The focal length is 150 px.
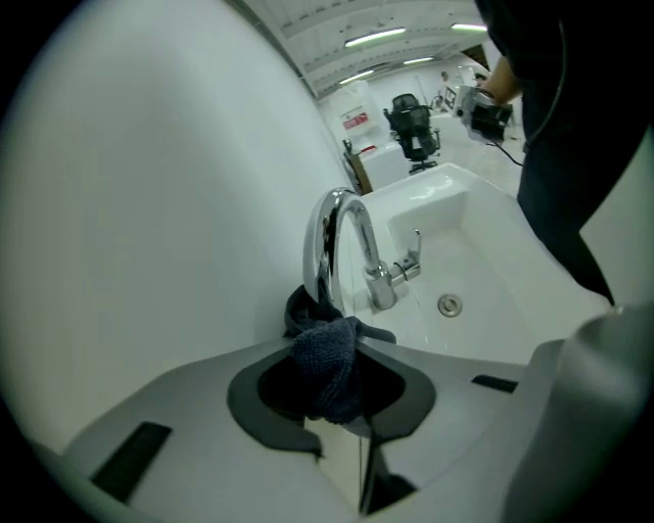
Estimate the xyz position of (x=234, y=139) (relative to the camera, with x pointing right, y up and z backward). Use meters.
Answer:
(-0.111, 0.146, -0.139)

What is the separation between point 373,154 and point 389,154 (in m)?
0.106

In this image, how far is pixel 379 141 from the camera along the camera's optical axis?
82.5cm

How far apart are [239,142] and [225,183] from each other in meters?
0.081

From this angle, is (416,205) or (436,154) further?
(436,154)

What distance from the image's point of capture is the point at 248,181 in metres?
0.152

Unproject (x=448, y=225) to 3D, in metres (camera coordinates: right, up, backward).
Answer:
(0.444, 0.133, -0.473)

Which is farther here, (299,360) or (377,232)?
(377,232)

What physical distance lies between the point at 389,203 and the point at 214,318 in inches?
25.34

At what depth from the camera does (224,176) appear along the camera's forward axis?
0.389 ft

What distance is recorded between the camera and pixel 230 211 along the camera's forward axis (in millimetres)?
121

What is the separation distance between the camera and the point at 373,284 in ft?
0.866

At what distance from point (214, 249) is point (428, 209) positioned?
2.025 feet

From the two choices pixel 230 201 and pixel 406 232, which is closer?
pixel 230 201

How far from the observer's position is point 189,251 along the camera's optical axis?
79 mm

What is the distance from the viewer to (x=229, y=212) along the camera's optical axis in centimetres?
12.0

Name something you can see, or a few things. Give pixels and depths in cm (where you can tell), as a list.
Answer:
- faucet (382,287)
- cloth (325,357): 7.8 cm

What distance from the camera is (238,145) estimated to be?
0.145m
